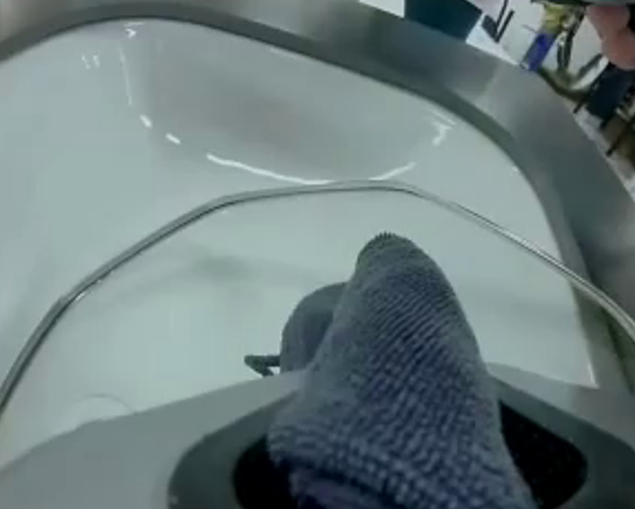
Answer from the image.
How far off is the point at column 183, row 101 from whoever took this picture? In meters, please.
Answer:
0.220 m.
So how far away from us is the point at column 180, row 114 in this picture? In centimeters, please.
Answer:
22.3 cm.
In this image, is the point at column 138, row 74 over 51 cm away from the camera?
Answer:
No.
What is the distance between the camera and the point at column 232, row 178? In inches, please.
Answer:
9.3 in.
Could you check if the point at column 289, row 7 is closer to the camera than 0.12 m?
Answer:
No.
